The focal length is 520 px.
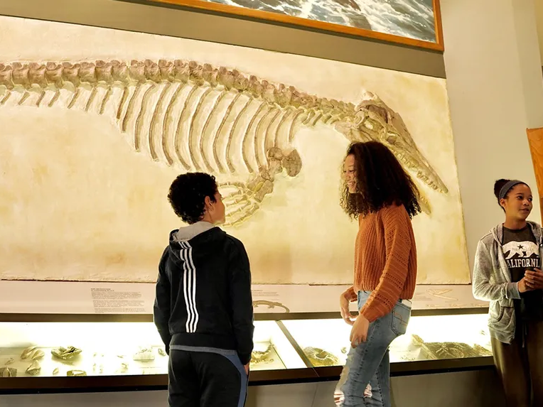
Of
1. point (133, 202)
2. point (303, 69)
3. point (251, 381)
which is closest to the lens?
point (251, 381)

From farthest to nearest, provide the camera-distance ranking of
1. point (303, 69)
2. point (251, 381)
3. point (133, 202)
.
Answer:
point (303, 69), point (133, 202), point (251, 381)

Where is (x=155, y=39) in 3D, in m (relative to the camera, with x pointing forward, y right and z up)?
(4.30, -0.95, 1.35)

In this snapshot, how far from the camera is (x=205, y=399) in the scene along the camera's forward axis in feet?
6.91

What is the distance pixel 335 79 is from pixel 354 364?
10.3 feet

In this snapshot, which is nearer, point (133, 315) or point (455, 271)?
point (133, 315)

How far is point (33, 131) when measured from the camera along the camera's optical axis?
3.81 metres

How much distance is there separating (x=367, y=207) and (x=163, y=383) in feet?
4.77

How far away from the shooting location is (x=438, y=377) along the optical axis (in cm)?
353

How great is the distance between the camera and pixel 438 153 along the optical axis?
5033mm

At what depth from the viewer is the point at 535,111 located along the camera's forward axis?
4734 millimetres

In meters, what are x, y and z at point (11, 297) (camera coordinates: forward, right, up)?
(3.35, -1.65, -0.60)

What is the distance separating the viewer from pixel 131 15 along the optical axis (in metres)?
4.29

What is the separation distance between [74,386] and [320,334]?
172 centimetres

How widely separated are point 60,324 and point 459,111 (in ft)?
13.5

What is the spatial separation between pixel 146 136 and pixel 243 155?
2.56 feet

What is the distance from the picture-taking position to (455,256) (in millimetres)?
4824

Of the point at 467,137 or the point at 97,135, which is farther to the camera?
the point at 467,137

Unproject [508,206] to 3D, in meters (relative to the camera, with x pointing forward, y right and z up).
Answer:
(3.40, 1.56, -0.02)

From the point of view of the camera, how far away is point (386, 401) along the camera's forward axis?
2396 mm

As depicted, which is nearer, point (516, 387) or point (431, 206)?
point (516, 387)

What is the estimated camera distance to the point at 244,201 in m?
4.18

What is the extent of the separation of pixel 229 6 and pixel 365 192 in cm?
277
